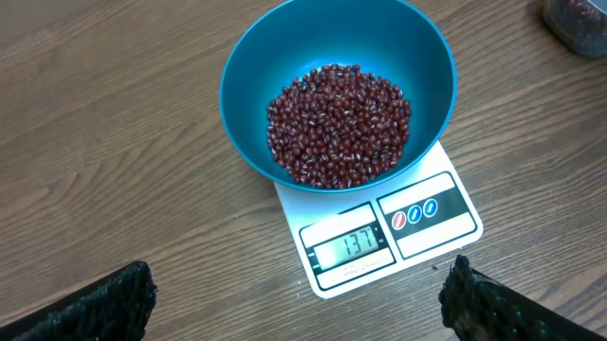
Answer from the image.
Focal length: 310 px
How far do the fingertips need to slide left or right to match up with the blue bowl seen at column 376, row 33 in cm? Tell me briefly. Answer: About 6.1 cm to the right, I think.
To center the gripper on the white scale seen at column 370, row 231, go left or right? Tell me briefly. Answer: The answer is right.
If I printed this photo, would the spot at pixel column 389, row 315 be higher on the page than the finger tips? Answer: No.
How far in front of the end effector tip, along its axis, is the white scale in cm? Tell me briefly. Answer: About 14.4 cm along the axis.
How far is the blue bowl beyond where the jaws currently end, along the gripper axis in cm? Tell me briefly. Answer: 21.7 cm forward.
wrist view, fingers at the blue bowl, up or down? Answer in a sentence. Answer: It has to go up to point at the blue bowl.
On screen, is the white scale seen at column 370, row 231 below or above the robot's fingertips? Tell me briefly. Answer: The white scale seen at column 370, row 231 appears above the robot's fingertips in the photo.
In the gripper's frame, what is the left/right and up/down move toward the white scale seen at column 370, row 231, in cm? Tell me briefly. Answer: You'd move 5.7 cm to the right and 9.0 cm down.
